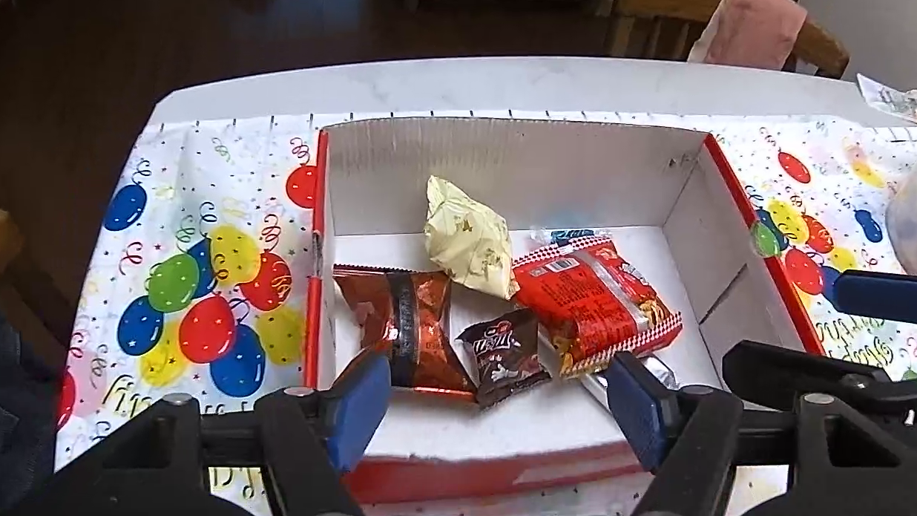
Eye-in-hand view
A horizontal line sweeps down the photo from the top edge. Which of the shiny brown packet at (406, 322) or the pale yellow packet at (469, 243) does it touch first?
Answer:
the pale yellow packet
Does a band rising from the image's bottom edge touch the pale yellow packet at (469, 243) before it touches the small dark chocolate packet at (505, 351)?
Answer:
no
